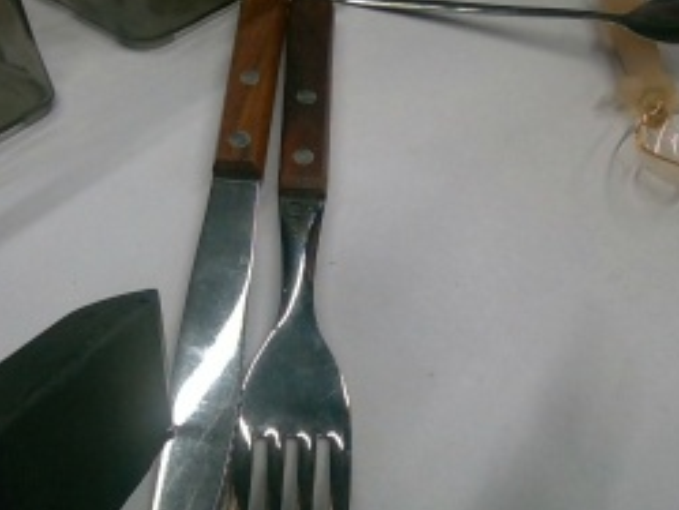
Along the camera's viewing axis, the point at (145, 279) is 15.1 cm out.
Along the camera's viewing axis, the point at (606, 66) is 22.3 cm out.
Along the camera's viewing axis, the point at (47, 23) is 21.6 cm out.
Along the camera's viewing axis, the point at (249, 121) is 17.4 cm out.
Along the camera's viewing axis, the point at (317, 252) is 15.8 cm out.
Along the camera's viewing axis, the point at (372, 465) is 12.4 cm out.
